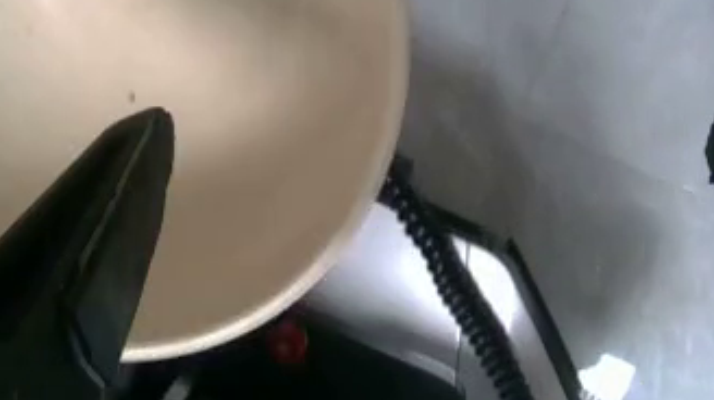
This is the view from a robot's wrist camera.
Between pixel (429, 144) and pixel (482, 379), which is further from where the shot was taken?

pixel (429, 144)

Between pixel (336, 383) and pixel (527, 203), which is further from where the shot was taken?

pixel (527, 203)

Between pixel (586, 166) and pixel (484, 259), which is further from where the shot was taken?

pixel (586, 166)

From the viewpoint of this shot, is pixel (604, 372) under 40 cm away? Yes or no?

no

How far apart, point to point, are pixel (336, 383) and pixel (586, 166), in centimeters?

~33.0 cm

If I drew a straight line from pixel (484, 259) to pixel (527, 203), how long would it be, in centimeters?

~24.2 cm

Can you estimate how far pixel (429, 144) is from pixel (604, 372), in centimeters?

~29.1 cm

